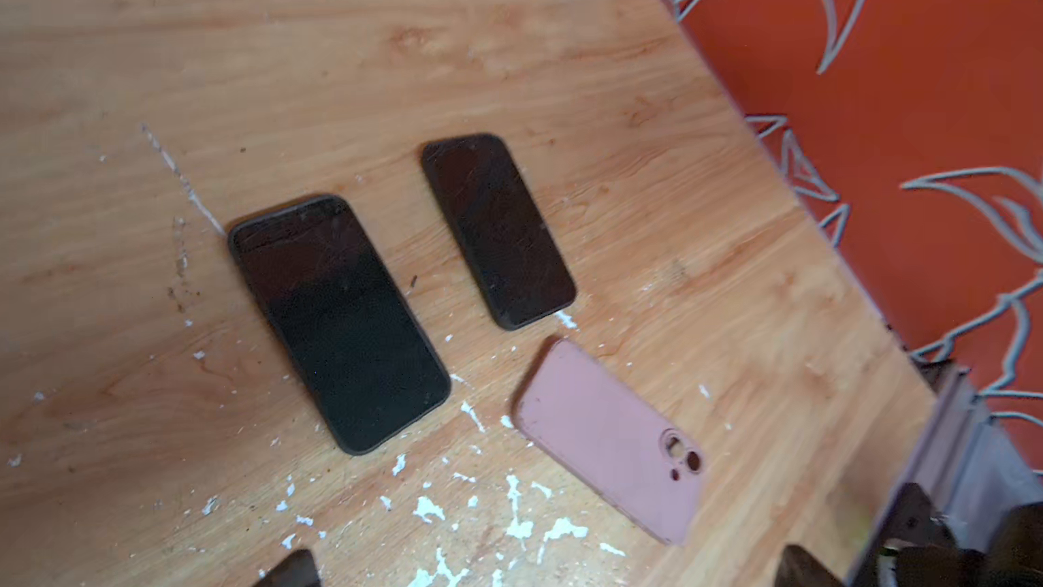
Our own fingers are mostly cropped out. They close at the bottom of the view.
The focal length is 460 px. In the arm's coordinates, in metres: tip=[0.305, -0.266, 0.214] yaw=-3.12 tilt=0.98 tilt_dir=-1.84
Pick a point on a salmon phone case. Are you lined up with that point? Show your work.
Salmon phone case: at (583, 417)
Going straight down, the gripper lands at: (399, 559)
Gap right in the image ≈ 0.116 m
Gap up in the image ≈ 0.083 m
Image right, in the arm's axes = (cos(yaw), sin(yaw)) = (cos(-3.12), sin(-3.12)) = (-1.000, -0.022)
Image up, in the arm's axes = (-sin(yaw), cos(yaw)) = (0.022, -1.000)
Move = gap right × image right + gap up × image up = 0.116 × (-1.000, -0.022) + 0.083 × (0.022, -1.000) = (-0.114, -0.086) m
New position = tip + move = (0.305, -0.266) + (-0.114, -0.086) = (0.191, -0.352) m
Length of the move = √((-0.114)² + (-0.086)²) = 0.143 m
Lined up (within 0.02 m)? 0.143 ≥ 0.02, so no
